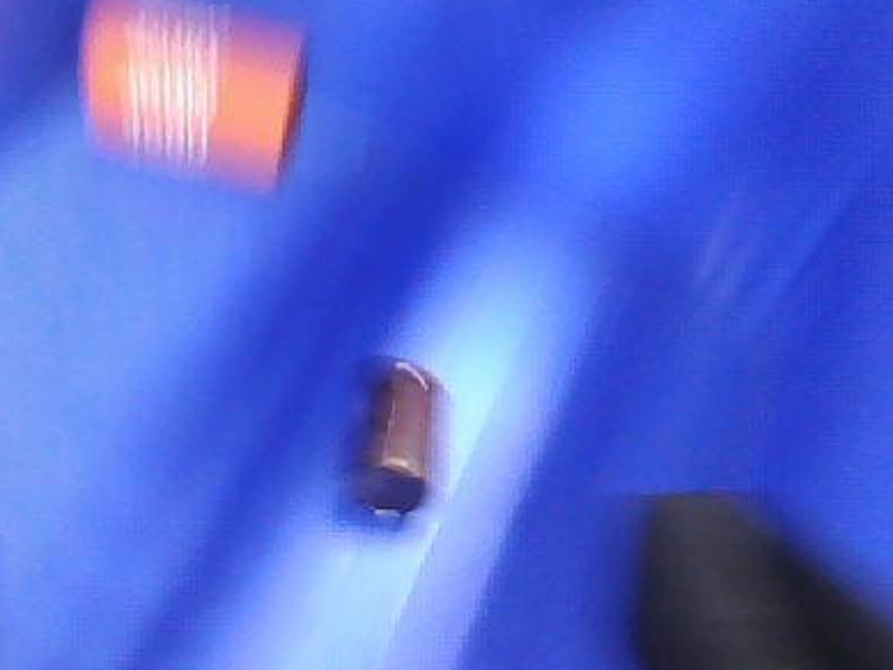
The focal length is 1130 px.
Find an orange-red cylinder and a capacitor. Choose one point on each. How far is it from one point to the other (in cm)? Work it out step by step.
Orange-red cylinder: pixel (193, 83), depth ≈ 44.8 cm
Capacitor: pixel (393, 434), depth ≈ 38.0 cm
Difference in the image plane ≈ 14.7 cm
Depth difference = 44.8 − 38.0 = 6.8 cm
Distance = √(difference in the image plane² + depth difference²) = √(14.7² + 6.8²) = 16.2 cm
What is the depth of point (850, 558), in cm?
25.8
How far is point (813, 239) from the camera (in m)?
0.404
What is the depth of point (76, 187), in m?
0.442
